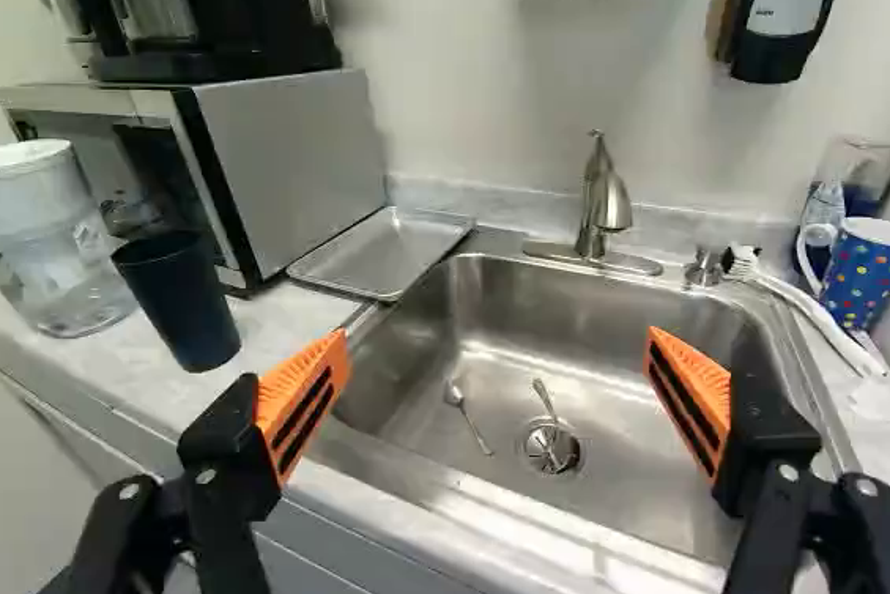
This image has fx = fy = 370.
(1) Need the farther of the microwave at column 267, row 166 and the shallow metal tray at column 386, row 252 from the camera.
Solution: the shallow metal tray
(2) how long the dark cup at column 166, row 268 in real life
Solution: approximately 17.9cm
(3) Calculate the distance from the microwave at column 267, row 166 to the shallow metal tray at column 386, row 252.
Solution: approximately 25.1cm
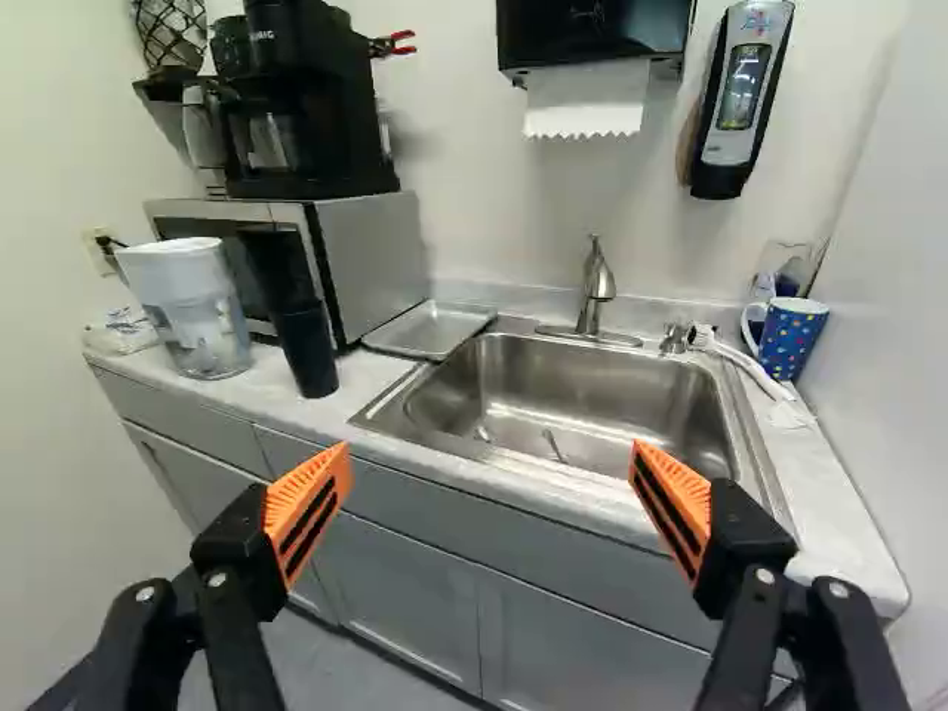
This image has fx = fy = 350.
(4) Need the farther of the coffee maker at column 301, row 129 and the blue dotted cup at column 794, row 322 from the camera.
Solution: the coffee maker
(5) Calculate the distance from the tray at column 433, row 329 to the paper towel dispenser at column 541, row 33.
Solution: approximately 61.0cm
